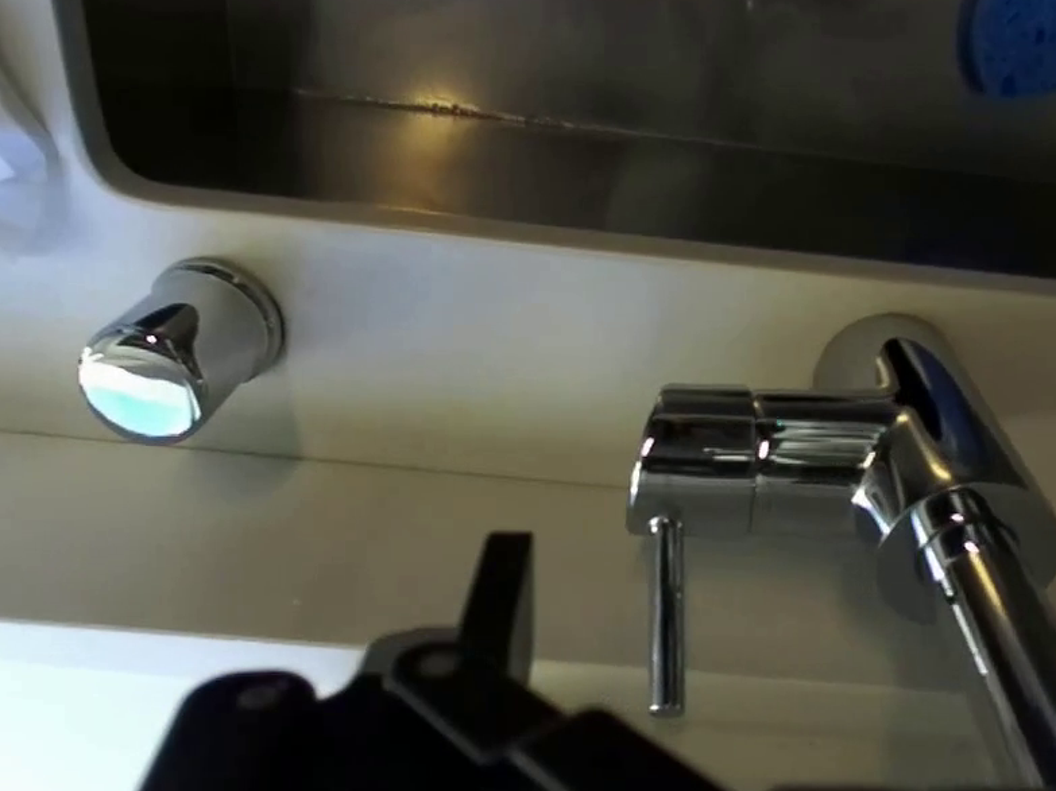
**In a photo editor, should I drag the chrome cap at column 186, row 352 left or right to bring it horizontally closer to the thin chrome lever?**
right

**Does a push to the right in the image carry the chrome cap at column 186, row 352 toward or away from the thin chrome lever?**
toward

